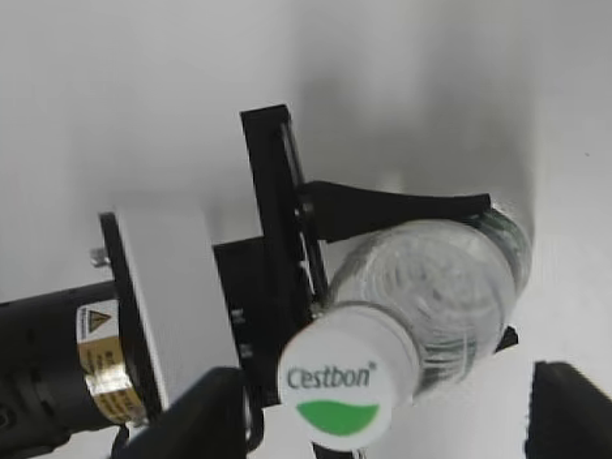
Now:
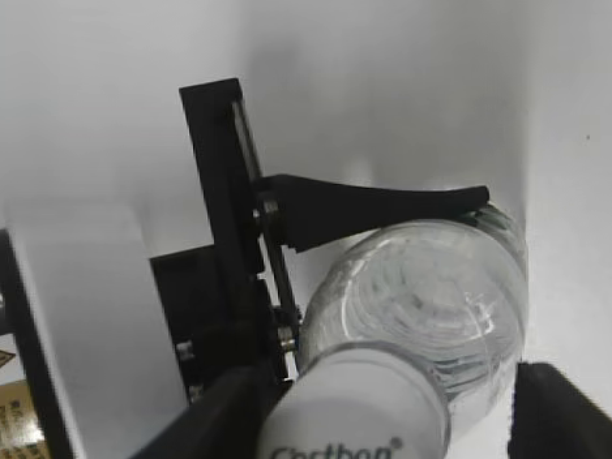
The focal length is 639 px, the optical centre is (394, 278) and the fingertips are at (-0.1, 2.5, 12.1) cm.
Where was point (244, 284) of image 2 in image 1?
[286, 269]
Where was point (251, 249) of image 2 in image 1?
[292, 241]
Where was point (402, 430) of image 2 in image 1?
[376, 357]
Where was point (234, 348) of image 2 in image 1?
[275, 318]
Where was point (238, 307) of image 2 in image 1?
[281, 286]
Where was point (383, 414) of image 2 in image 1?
[364, 346]
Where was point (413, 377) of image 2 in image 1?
[395, 329]
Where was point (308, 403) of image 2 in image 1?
[314, 338]
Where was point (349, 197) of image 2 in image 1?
[370, 200]
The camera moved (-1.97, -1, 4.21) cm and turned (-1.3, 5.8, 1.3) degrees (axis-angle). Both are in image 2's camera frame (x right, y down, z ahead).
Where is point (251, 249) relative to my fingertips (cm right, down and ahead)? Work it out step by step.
In image 1: (292, 241)
Lens distortion: small
Corrected for the turn = (292, 241) rotated by (1.3, -5.8, -1.3) degrees = (223, 229)
Parallax in x = 223 - 251 = -28 px
Pixels from centre = 223 - 394 = -171 px
Depth = (focal length * move right - pixels from centre * move ahead) / parallax = (639 * (-1.97) - (-171) * 4.21) / (-28) = (-1258.83 - (-719.91)) / (-28) = -538.92 / (-28) = 19.2 cm
Right of the camera = (x - centre x) * depth / focal length = (251 - 394) * 19.2 / 639 = -4.3 cm
Down from the camera = (y - centre y) * depth / focal length = (249 - 278) * 19.2 / 639 = -0.9 cm
From the fingertips = (right, down, depth) - fingertips = (-4.3, -0.9, 19.2) - (-0.1, 2.5, 12.1) = (-4.2, -3.4, 7.1) cm
Would closing now pinch that exact spot? no
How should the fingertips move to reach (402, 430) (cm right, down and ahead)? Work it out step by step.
In image 1: (376, 357)
Lens distortion: small
Corrected for the turn = (376, 357) rotated by (1.3, -5.8, -1.3) degrees = (313, 344)
Parallax in x = 313 - 402 = -89 px
Pixels from centre = 313 - 394 = -81 px
Depth = (focal length * move right - pixels from centre * move ahead) / parallax = (639 * (-1.97) - (-81) * 4.21) / (-89) = (-1258.83 - (-341.01)) / (-89) = -917.82 / (-89) = 10.3 cm
Right of the camera = (x - centre x) * depth / focal length = (402 - 394) * 10.3 / 639 = 0.1 cm
Down from the camera = (y - centre y) * depth / focal length = (430 - 278) * 10.3 / 639 = 2.5 cm
From the fingertips = (right, down, depth) - fingertips = (0.1, 2.5, 10.3) - (-0.1, 2.5, 12.1) = (0.2, 0.0, -1.8) cm
Would closing now pinch that exact spot? yes
